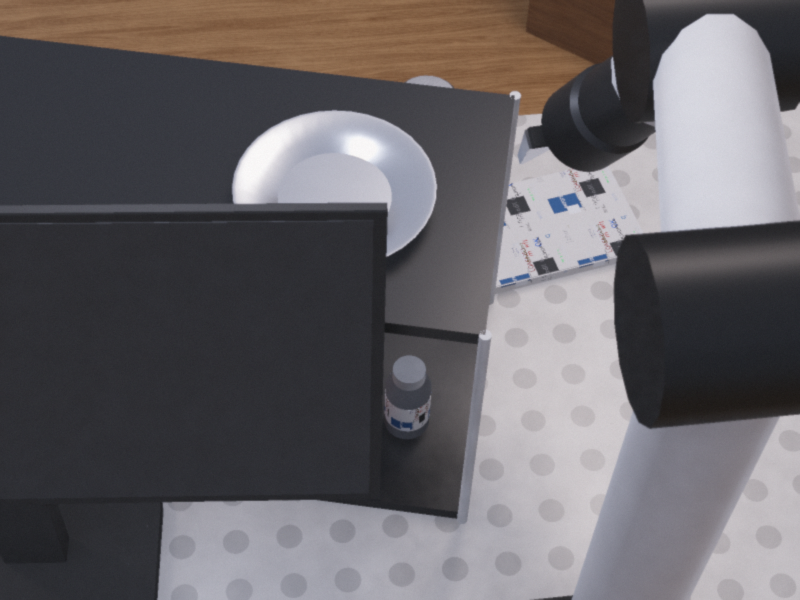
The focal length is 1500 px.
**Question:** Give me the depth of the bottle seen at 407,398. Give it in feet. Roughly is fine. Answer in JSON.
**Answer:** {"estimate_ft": 4}

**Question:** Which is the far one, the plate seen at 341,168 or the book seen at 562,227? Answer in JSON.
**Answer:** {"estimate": "book"}

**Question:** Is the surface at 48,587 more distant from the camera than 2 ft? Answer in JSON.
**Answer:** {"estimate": true}

